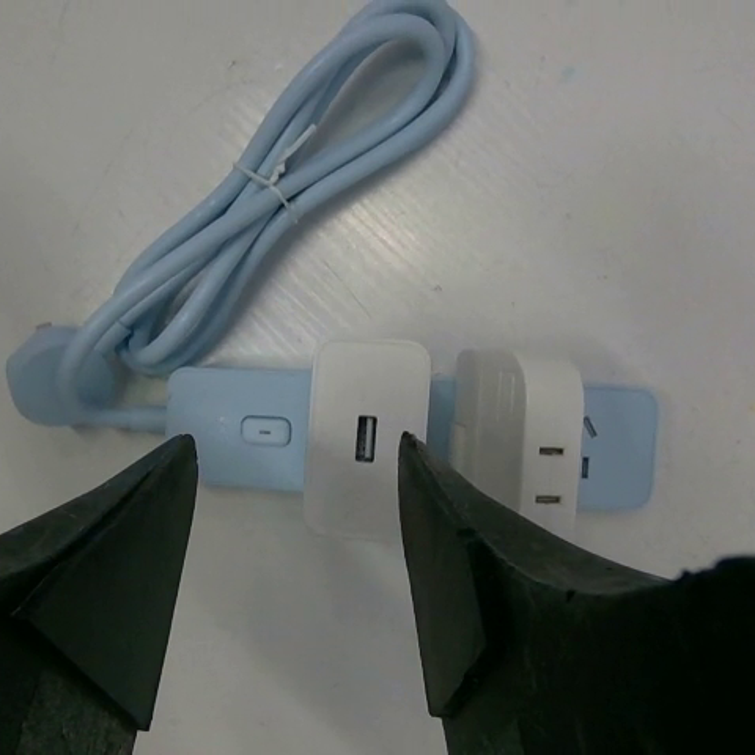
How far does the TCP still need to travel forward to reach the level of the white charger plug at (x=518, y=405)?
Approx. 1.2 centimeters.
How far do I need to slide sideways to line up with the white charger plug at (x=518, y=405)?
5.6 centimeters to the right.
